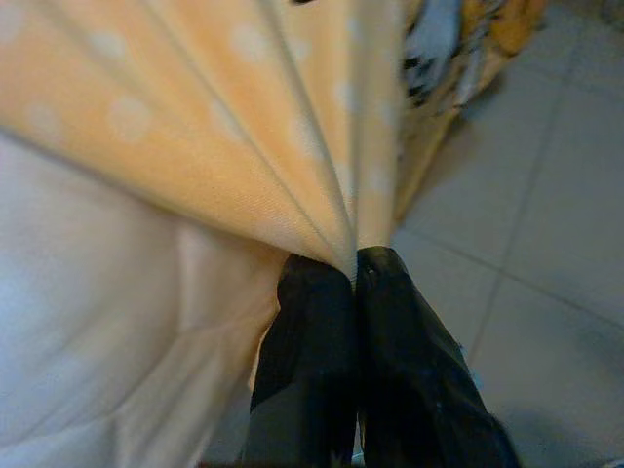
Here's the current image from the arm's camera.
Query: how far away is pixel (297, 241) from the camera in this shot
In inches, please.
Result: 3.0 inches
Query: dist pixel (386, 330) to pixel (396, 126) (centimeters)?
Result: 7.0 centimeters
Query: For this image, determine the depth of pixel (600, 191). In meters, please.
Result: 0.825 meters
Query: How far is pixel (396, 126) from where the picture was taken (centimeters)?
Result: 11.5 centimeters
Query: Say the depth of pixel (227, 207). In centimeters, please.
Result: 7.4 centimeters
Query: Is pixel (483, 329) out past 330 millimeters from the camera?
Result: yes
